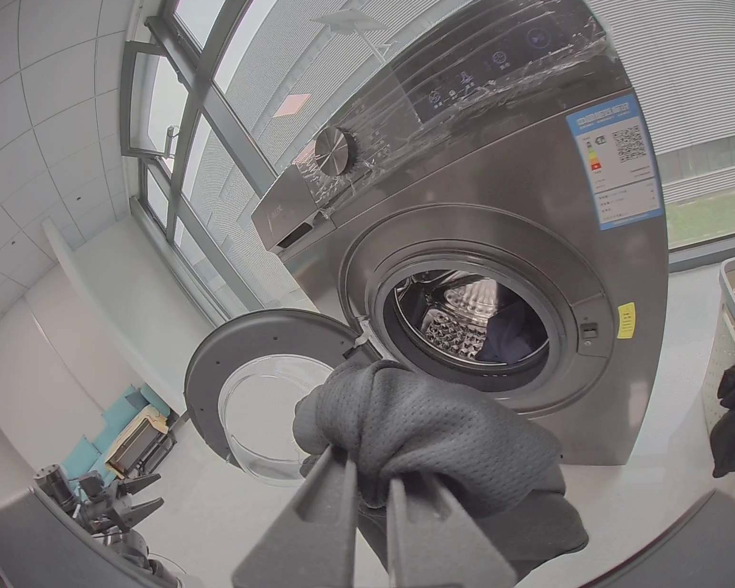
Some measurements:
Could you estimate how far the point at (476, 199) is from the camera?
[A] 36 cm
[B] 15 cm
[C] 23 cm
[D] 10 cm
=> C
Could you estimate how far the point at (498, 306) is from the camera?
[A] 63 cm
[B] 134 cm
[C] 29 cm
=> A
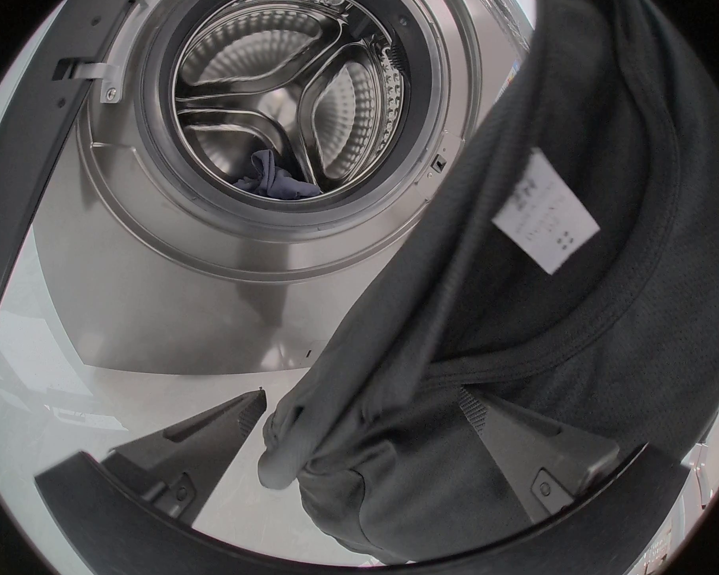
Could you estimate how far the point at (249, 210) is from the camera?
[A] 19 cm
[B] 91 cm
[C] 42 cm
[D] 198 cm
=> A
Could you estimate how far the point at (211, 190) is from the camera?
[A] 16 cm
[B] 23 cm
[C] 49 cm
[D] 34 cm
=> A
